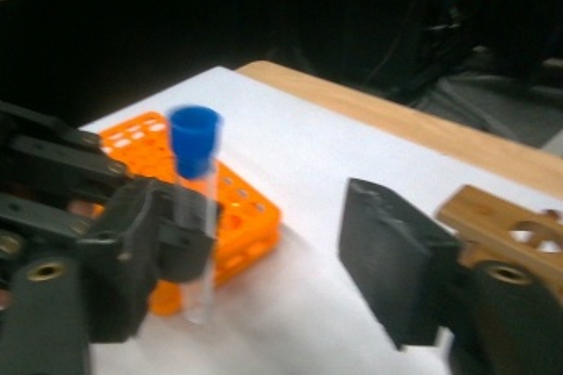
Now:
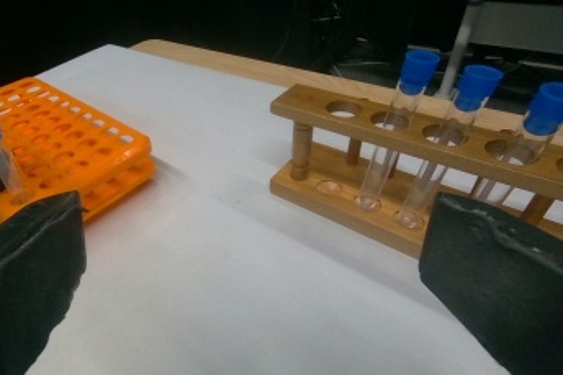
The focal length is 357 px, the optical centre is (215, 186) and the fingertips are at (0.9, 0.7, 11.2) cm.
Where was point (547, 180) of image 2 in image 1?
out of view
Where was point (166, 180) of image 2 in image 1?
[287, 249]
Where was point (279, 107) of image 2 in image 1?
[446, 216]
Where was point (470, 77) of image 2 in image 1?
out of view
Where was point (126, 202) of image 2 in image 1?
[248, 272]
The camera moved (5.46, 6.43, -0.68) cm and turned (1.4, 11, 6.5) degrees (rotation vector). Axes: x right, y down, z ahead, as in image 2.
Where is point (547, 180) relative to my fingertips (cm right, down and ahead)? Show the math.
In image 1: out of view, so can't triangulate
Depth by eye: about 16.5 cm
Right of the camera: about 15.5 cm
Down from the camera: about -0.2 cm
Offset = (right, down, depth) - fingertips = (15.5, -0.2, 16.5) - (0.9, 0.7, 11.2) = (14.6, -0.9, 5.3) cm
Between the fingers? no
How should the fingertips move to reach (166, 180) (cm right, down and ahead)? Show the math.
In image 1: (287, 249)
Lens distortion: small
Corrected for the turn = (287, 249) rotated by (-1.4, -11, -6.5) degrees = (225, 252)
Parallax in y = 252 - 180 = 72 px
Pixels from centre = 252 - 186 = 66 px
Depth = (focal length * move down - pixels from centre * move ahead) / parallax = (357 * 6.43 - 66 * (-0.68)) / 72 = (2295.51 - (-44.88)) / 72 = 2340.39 / 72 = 32.5 cm
Right of the camera = (x - centre x) * depth / focal length = (166 - 215) * 32.5 / 357 = -4.5 cm
Down from the camera = (y - centre y) * depth / focal length = (180 - 186) * 32.5 / 357 = -0.5 cm
Offset = (right, down, depth) - fingertips = (-4.5, -0.5, 32.5) - (0.9, 0.7, 11.2) = (-5.4, -1.2, 21.3) cm
Between the fingers? no
